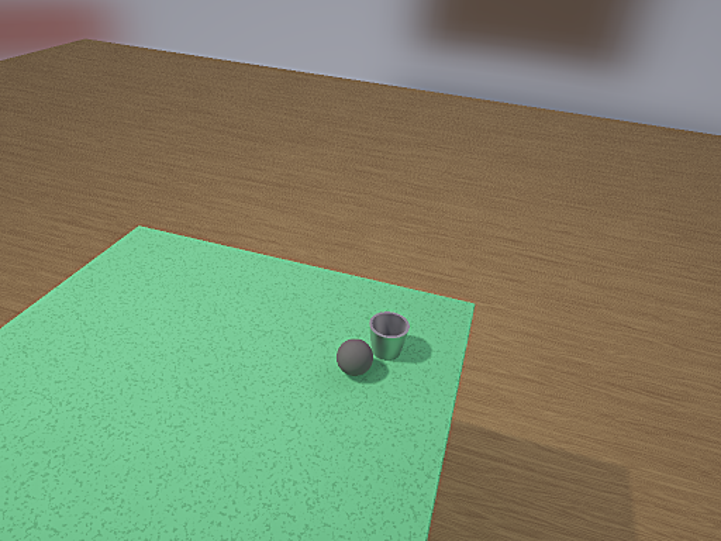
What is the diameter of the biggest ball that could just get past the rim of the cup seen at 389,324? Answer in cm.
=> ~6.1 centimeters
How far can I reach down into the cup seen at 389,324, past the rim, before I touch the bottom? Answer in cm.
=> ~5.9 centimeters
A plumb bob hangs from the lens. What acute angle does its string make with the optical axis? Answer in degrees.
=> ~55 deg
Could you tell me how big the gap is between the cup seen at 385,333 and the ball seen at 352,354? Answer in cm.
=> ~1.6 centimeters
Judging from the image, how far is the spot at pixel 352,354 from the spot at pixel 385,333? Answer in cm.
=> ~11.9 centimeters
